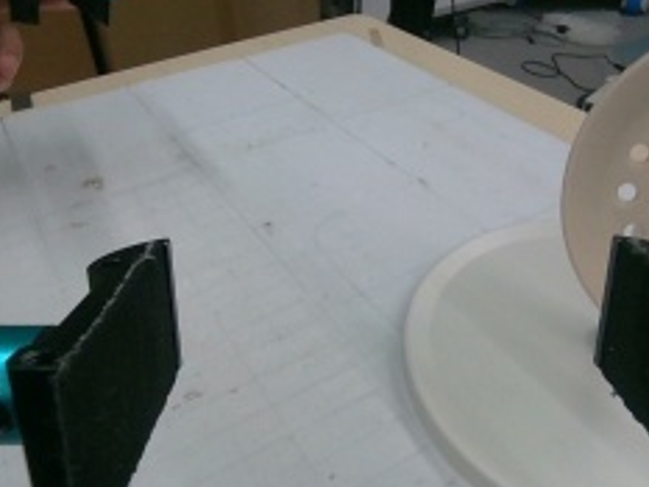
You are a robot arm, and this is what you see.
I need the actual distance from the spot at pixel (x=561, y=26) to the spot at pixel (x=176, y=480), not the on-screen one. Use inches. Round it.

104 in

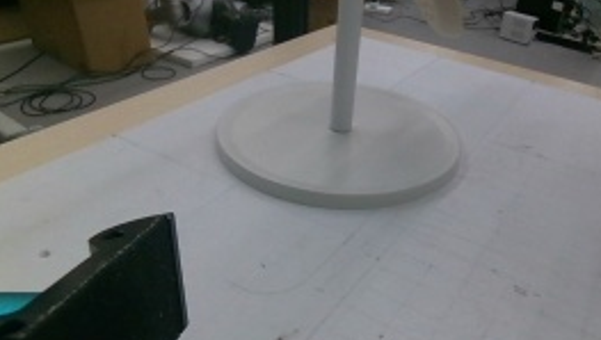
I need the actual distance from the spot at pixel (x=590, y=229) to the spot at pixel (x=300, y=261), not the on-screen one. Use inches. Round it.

9 in

